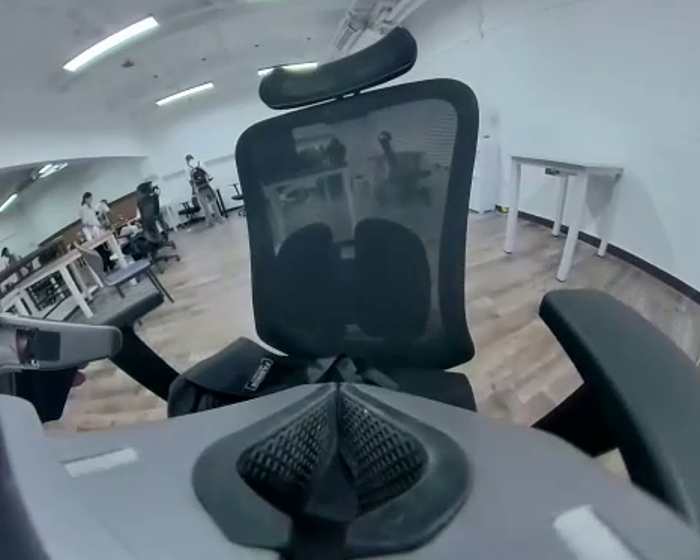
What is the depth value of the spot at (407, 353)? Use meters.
It's about 0.440 meters away.
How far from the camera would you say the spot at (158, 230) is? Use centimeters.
237.9 centimeters, roughly.
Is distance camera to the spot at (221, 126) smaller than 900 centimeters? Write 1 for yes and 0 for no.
1
